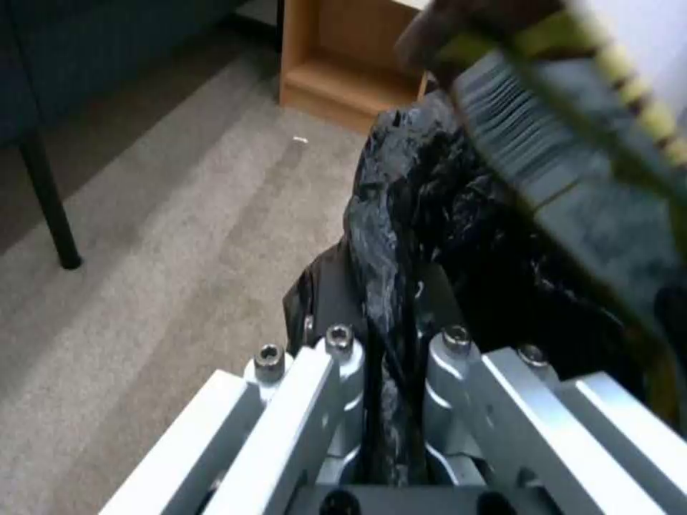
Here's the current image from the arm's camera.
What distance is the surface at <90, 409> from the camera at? 0.429 m.
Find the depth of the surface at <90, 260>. 0.569 m.
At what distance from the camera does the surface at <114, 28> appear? 0.530 m.
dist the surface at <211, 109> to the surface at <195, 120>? 0.063 m.
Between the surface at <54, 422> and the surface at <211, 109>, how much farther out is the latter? 0.524 m.
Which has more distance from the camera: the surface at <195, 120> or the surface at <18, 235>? The surface at <195, 120>.
